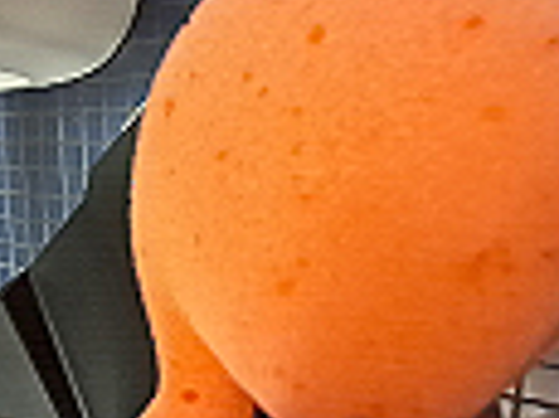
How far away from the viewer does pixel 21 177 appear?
2.575 feet

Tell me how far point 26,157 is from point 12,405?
488 millimetres

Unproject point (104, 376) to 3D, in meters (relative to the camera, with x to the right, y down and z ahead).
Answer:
(-0.196, 0.188, 0.451)

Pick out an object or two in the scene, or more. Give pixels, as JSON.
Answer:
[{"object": "small orange-red soft sponge", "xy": [376, 206]}]

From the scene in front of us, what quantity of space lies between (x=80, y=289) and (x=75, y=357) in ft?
0.280

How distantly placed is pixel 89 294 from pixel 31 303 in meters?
0.095

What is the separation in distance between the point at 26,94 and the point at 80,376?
55.9 centimetres

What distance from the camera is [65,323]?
461mm

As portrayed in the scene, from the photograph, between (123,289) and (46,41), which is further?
(46,41)

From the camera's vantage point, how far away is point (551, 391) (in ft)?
1.772

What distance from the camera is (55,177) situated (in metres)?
0.752

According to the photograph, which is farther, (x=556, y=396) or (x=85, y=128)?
(x=85, y=128)

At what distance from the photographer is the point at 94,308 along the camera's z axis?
44.3 centimetres

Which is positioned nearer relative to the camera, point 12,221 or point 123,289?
point 123,289

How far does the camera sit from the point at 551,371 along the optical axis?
1.763 ft

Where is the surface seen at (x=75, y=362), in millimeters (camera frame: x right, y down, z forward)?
(-236, 178, 463)

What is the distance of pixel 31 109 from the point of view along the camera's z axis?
749mm

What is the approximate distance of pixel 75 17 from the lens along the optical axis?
58.9cm
